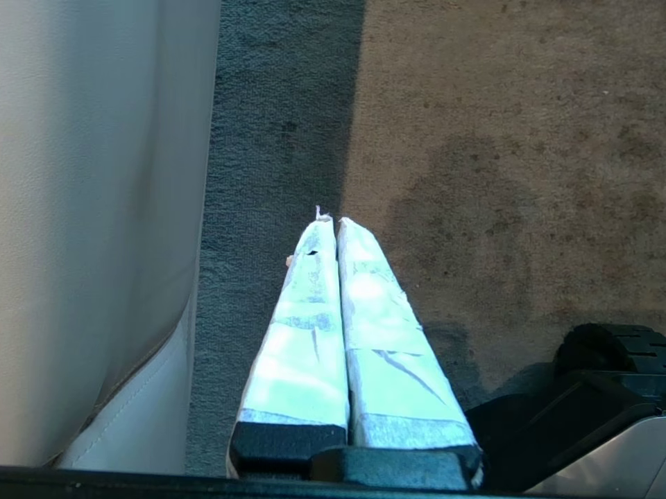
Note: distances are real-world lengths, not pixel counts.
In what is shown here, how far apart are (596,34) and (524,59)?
80mm

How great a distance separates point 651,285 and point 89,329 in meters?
0.616

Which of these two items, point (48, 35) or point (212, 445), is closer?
point (48, 35)

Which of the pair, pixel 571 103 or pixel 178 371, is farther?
pixel 571 103

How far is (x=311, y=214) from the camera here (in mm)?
528

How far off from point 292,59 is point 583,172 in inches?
13.93

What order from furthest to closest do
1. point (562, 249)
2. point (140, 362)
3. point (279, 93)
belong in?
point (562, 249) → point (279, 93) → point (140, 362)

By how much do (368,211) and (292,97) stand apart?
156 mm

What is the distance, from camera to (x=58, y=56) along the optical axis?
112 mm

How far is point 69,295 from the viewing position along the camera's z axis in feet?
0.421

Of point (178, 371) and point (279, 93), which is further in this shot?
point (279, 93)

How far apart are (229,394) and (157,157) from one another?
1.408ft

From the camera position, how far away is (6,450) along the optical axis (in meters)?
0.119

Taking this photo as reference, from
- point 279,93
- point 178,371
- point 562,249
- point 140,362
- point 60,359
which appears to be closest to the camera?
point 60,359

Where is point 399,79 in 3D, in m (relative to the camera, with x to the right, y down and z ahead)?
(0.073, -0.190, 0.514)

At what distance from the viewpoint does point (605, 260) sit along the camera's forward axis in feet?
1.814

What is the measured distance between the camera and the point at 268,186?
1.705 ft

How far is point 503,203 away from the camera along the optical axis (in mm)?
538

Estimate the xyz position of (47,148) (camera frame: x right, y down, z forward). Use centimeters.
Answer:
(-7.6, -2.7, 11.3)

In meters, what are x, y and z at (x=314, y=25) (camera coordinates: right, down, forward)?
(-0.021, -0.248, 0.502)

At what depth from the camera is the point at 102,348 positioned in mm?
158

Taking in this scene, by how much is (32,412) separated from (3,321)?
0.030 meters

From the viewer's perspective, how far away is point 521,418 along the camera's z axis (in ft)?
1.258
